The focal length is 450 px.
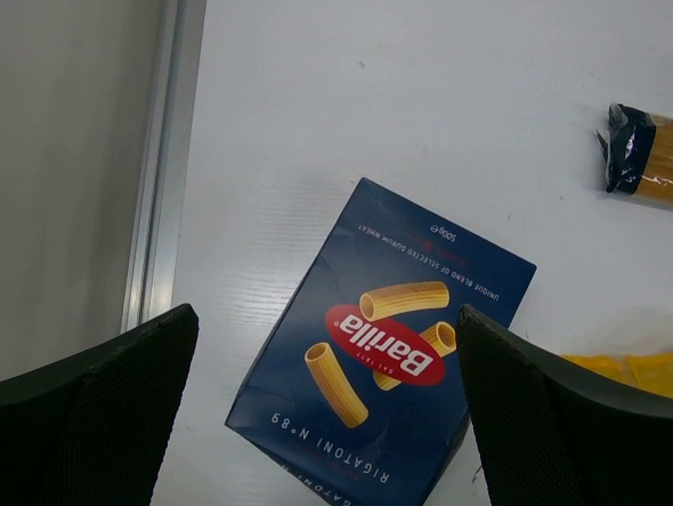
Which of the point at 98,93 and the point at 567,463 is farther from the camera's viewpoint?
the point at 98,93

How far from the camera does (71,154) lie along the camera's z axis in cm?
39.6

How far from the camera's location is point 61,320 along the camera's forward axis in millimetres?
376

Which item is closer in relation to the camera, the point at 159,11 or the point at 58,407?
the point at 58,407

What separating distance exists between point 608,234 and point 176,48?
43.0 cm

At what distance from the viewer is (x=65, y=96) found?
0.398 meters

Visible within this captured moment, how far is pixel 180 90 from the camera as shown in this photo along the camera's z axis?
1.375ft

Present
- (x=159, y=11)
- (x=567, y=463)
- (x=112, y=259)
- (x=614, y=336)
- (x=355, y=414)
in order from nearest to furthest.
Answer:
(x=567, y=463)
(x=355, y=414)
(x=614, y=336)
(x=112, y=259)
(x=159, y=11)

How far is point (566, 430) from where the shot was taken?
0.237 feet

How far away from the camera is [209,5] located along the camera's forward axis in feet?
1.415

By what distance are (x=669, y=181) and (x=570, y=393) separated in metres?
0.376

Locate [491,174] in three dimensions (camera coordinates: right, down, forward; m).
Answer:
(0.136, -0.069, 0.395)

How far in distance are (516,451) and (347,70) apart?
1.268 ft

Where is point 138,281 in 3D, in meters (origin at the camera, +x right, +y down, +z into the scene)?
(-0.171, 0.025, 0.388)

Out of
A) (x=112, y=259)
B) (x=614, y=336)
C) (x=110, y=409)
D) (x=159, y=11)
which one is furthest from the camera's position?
(x=159, y=11)

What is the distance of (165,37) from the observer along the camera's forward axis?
43.2cm

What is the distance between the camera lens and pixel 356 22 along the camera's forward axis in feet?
1.396

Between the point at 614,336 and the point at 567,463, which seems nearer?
the point at 567,463

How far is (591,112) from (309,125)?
0.256m

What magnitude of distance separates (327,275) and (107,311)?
0.210 meters

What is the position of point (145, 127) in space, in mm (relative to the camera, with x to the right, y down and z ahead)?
(-180, -118, 423)

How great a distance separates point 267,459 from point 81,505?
29.2cm

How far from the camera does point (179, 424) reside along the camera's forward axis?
0.358m
